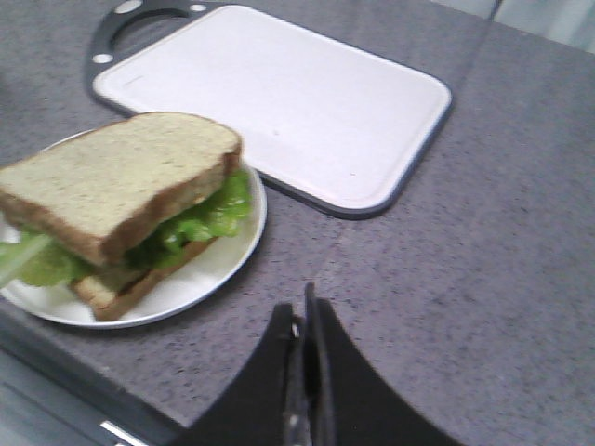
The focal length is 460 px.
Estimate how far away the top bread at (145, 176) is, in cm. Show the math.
True size ≈ 13.8 cm
Opposite edges: (34, 226), (239, 136)
Size in pixels = √((239 − 34)² + (226 − 136)²) = 224 px
Distance = focal length × true size ÷ size in pixels = 460 × 13.8 ÷ 224 = 28.3 cm
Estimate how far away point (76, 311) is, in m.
0.280
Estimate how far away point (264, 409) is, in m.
0.070
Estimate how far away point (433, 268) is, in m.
0.339
